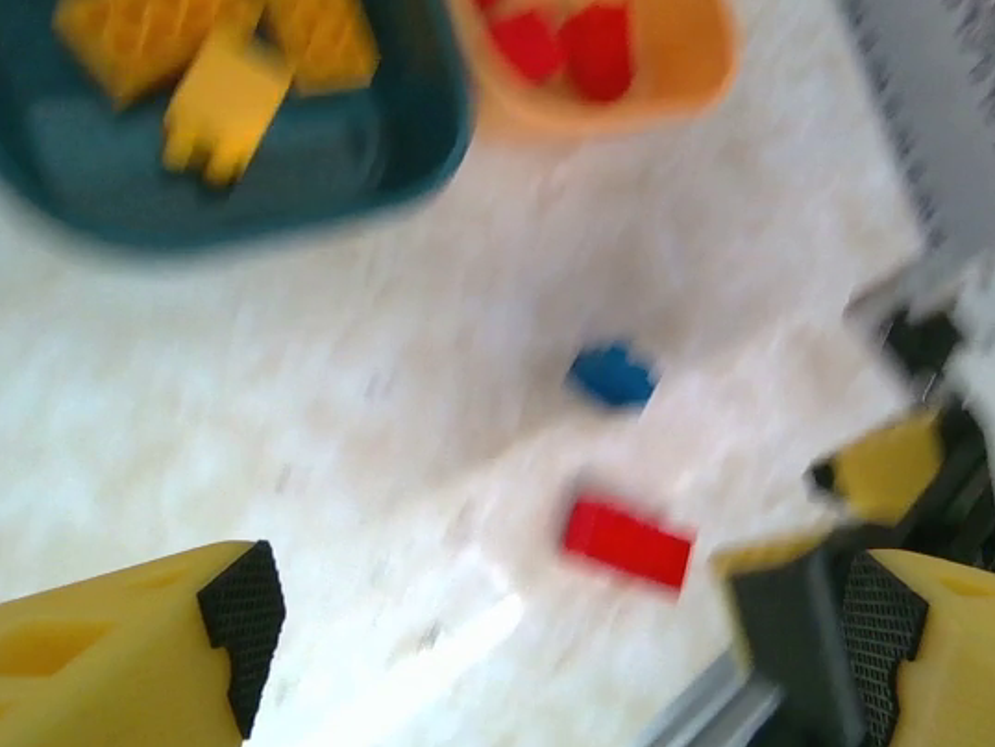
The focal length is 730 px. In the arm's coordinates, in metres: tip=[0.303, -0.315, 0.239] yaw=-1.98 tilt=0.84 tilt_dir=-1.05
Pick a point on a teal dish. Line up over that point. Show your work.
Teal dish: pixel (376, 165)
Spot straight below the gripper: (236, 493)
Offset right in the image ≈ 0.046 m
Offset up in the image ≈ 0.144 m
Image right, in the arm's axes = (cos(yaw), sin(yaw)) = (cos(-1.98), sin(-1.98)) = (-0.398, -0.917)
Image up, in the arm's axes = (-sin(yaw), cos(yaw)) = (0.917, -0.398)
Move = offset right × image right + offset up × image up = 0.046 × (-0.398, -0.917) + 0.144 × (0.917, -0.398) = (0.114, -0.099) m
Goal = tip + move = (0.303, -0.315) + (0.114, -0.099) = (0.417, -0.414) m
Length of the move = √(0.114² + (-0.099)²) = 0.151 m
Lined up already (within 0.02 m)? 0.151 ≥ 0.02, so no
